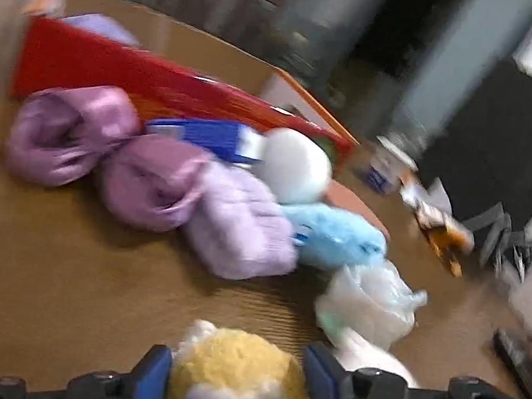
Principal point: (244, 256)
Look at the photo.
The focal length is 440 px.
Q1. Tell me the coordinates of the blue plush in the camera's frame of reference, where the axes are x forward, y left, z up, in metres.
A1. 0.270, -0.057, 0.006

